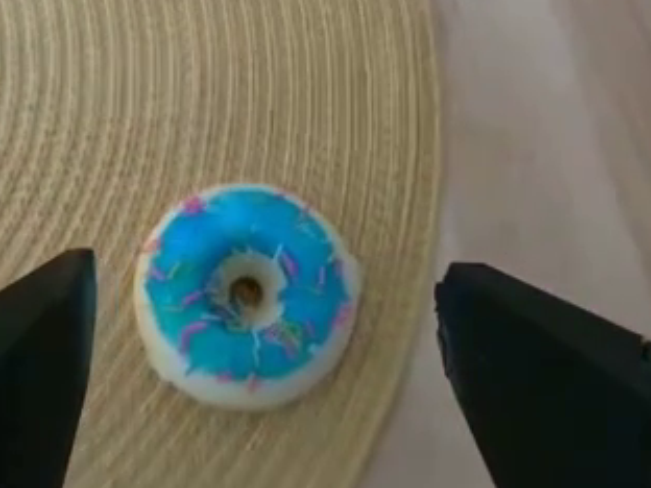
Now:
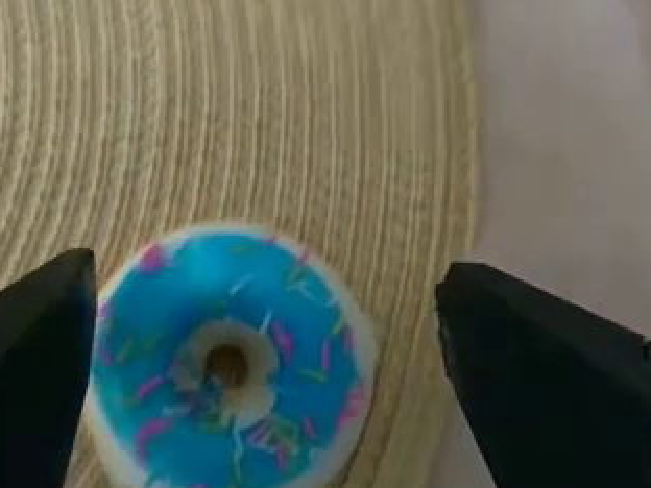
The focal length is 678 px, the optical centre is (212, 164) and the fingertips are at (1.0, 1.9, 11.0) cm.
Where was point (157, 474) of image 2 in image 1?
[195, 363]
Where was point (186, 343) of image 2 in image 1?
[217, 269]
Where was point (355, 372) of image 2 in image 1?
[344, 292]
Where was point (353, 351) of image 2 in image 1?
[343, 277]
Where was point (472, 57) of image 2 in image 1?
[437, 63]
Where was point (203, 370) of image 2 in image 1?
[228, 293]
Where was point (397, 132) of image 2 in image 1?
[379, 119]
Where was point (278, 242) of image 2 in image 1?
[286, 197]
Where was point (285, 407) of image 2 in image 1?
[291, 314]
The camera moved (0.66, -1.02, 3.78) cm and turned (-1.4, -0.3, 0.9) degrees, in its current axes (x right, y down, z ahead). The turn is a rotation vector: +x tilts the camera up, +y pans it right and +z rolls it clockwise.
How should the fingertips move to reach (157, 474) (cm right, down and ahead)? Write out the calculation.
Same point in image 1: (195, 363)
Lens distortion: small
With the camera's turn undone = (195, 363) rotated by (1.4, 0.3, -0.9) degrees = (202, 345)
Parallax in y = 345 − 474 = -129 px
Pixels from centre = 345 − 164 = 181 px
Depth = (focal length × move down − pixels from centre × move ahead) / parallax = (678 × (-1.02) − 181 × 3.78) / (-129) = (-691.56 − 684.18) / (-129) = -1375.74 / (-129) = 10.7 cm
Right of the camera = (x − centre x) × depth / focal length = (157 − 212) × 10.7 / 678 = -0.9 cm
Down from the camera = (y − centre y) × depth / focal length = (474 − 164) × 10.7 / 678 = 4.9 cm
From the fingertips = (right, down, depth) − fingertips = (-0.9, 4.9, 10.7) − (1.0, 1.9, 11.0) = (-1.9, 3.0, -0.3) cm
Is that point where the fingertips would close? no
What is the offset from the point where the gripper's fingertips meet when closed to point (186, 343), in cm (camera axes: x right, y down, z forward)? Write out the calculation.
Same point in image 1: (217, 269)
Lens distortion: small
With the camera's turn undone = (217, 269) rotated by (1.4, 0.3, -0.9) degrees = (222, 252)
Parallax in y = 252 − 343 = -91 px
Pixels from centre = 252 − 164 = 88 px
Depth = (focal length × move down − pixels from centre × move ahead) / parallax = (678 × (-1.02) − 88 × 3.78) / (-91) = (-691.56 − 332.64) / (-91) = -1024.2 / (-91) = 11.3 cm
Right of the camera = (x − centre x) × depth / focal length = (186 − 212) × 11.3 / 678 = -0.4 cm
Down from the camera = (y − centre y) × depth / focal length = (343 − 164) × 11.3 / 678 = 3.0 cm
From the fingertips = (right, down, depth) − fingertips = (-0.4, 3.0, 11.3) − (1.0, 1.9, 11.0) = (-1.4, 1.1, 0.3) cm
Is that point where the fingertips would close? maybe
